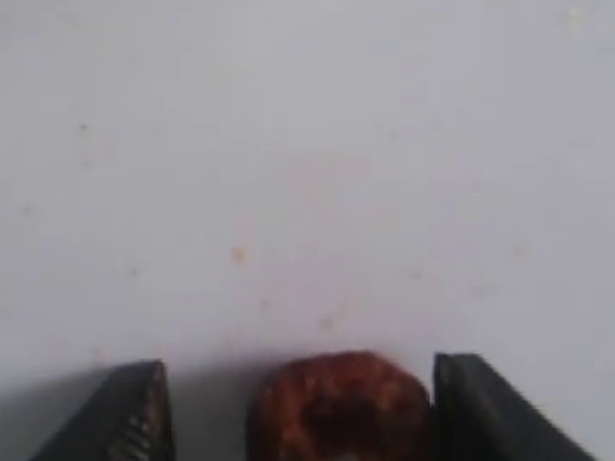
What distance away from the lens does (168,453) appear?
120 mm

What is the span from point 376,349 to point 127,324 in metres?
0.037

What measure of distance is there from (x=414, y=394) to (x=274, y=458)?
19 millimetres

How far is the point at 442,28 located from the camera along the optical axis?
0.114m

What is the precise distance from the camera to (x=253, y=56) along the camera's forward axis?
11.0 cm

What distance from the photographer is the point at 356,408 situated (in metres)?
0.108

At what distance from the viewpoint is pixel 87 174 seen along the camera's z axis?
11.2 cm

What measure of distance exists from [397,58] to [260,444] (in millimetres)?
54

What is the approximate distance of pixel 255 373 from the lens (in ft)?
0.412

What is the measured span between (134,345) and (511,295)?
0.184ft

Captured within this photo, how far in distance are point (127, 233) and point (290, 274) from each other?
2.4cm

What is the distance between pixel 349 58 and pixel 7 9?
0.044 meters

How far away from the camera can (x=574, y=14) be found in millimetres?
116

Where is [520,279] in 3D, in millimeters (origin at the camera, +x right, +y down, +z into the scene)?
(32, 7, 128)

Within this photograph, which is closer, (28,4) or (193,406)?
(28,4)

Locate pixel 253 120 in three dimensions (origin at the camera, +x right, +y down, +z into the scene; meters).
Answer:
(-0.007, -0.015, 0.113)

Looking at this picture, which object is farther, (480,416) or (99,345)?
(99,345)

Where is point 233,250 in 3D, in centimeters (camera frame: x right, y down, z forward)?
(-1.0, 0.3, 11.9)

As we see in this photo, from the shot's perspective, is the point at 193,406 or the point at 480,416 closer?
the point at 480,416

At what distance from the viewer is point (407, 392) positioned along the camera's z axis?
0.355ft

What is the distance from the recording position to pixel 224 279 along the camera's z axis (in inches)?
4.72
